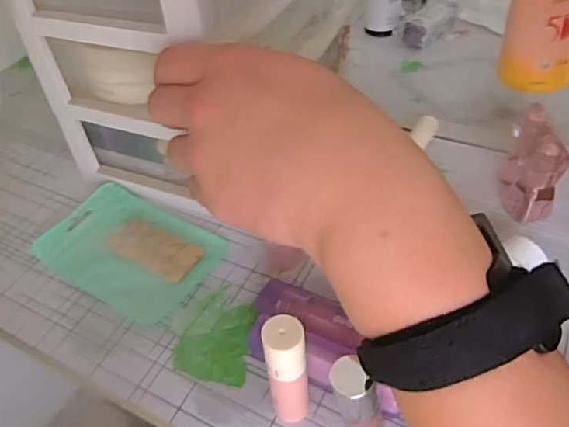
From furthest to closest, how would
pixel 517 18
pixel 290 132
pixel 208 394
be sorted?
pixel 517 18, pixel 208 394, pixel 290 132

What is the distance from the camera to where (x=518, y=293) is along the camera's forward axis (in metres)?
0.193

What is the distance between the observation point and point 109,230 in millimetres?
390

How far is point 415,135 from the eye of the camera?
0.440 meters

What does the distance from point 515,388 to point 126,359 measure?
0.728 ft

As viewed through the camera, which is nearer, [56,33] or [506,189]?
[56,33]

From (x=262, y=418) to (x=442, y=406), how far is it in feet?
0.401

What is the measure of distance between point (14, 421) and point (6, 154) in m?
0.492

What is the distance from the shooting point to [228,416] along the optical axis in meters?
0.287

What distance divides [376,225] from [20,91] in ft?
1.601

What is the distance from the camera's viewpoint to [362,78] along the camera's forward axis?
515 millimetres

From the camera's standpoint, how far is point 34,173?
17.77 inches

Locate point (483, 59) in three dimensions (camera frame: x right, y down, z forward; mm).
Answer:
(198, -154, 533)

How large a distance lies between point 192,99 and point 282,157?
0.195ft

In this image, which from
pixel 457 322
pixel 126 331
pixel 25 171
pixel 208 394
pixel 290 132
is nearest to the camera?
pixel 457 322

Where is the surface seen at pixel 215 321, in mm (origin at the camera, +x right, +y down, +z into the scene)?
(-44, 69, 330)

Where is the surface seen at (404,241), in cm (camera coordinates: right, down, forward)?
(4.3, 1.0, 19.3)

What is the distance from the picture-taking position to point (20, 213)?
1.361 feet

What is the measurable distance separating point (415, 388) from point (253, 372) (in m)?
0.129

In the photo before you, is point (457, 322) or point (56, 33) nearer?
point (457, 322)

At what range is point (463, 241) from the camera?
196 mm

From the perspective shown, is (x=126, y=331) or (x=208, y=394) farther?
(x=126, y=331)

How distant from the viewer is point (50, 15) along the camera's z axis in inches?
12.76
